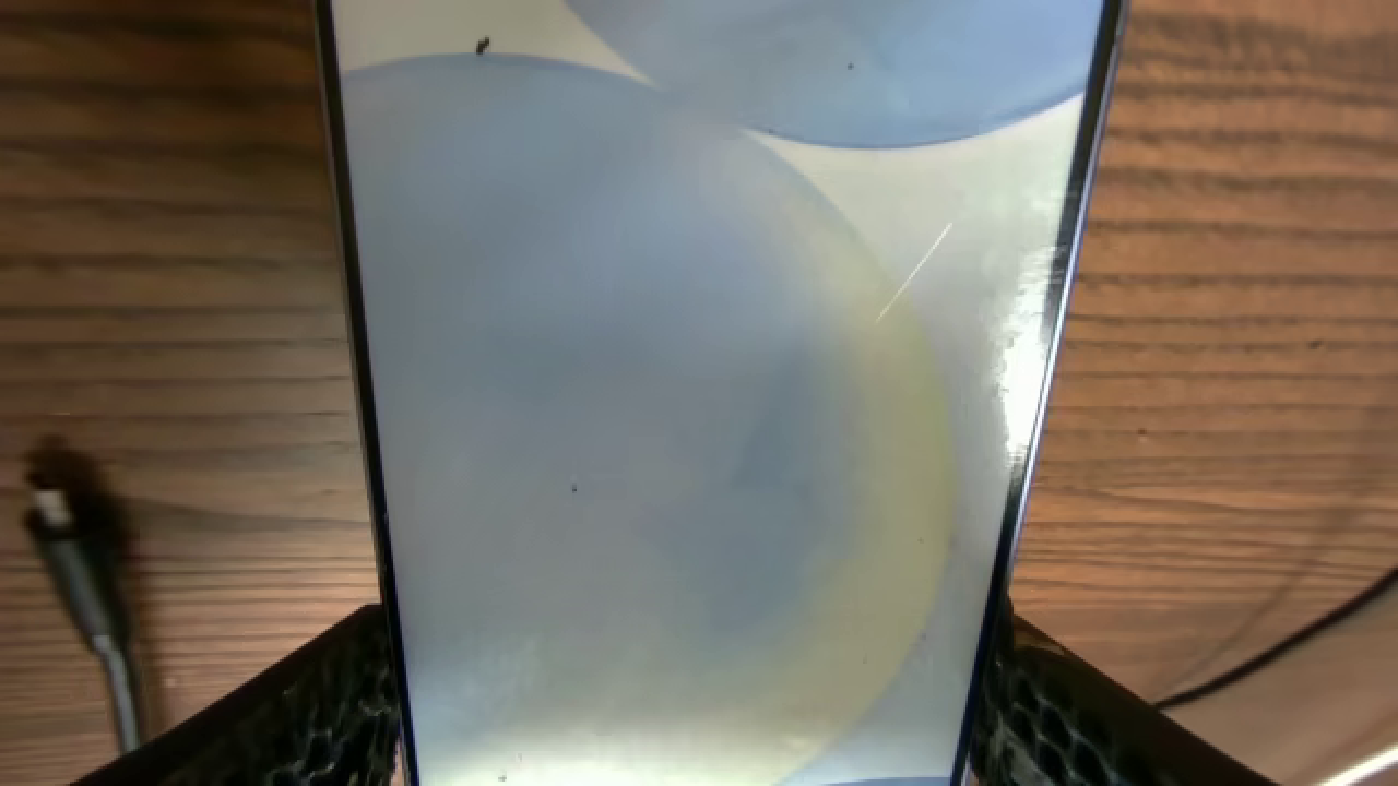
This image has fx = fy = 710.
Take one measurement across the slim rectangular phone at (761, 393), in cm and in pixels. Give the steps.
Real span ≈ 7.1 cm
Opposite edges: (359, 393), (1045, 393)
Span in pixels = 1045 - 359 = 686 px
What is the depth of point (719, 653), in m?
0.083
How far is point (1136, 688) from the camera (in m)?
0.268
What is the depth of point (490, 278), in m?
0.068
